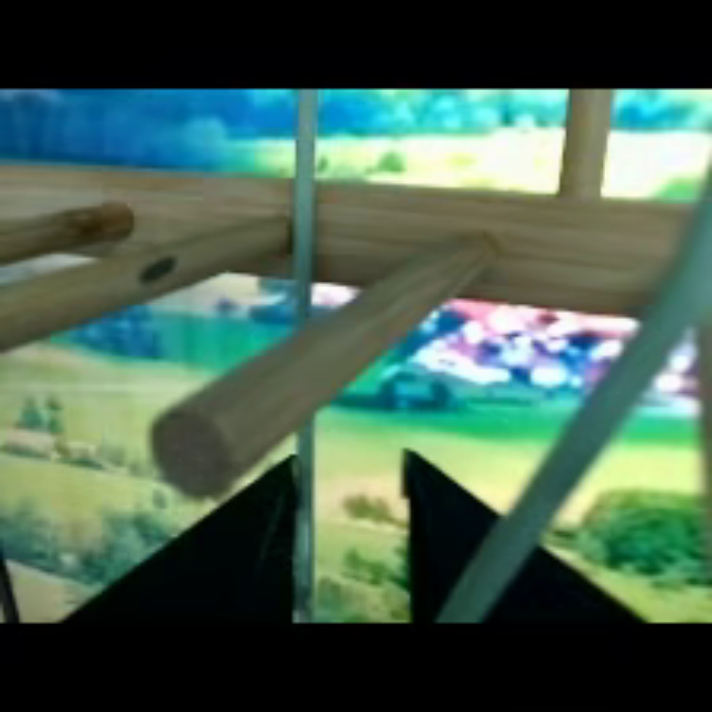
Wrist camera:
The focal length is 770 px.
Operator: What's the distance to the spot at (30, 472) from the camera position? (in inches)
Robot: 9.6 inches.
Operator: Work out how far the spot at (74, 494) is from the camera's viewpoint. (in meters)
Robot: 0.239 meters.
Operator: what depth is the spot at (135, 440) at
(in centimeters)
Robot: 22.2 centimeters.
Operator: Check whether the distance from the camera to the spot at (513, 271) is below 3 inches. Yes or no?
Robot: No.
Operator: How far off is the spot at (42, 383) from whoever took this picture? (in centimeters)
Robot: 23.0 centimeters.
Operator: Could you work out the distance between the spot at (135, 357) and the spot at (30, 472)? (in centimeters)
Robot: 6.3 centimeters.
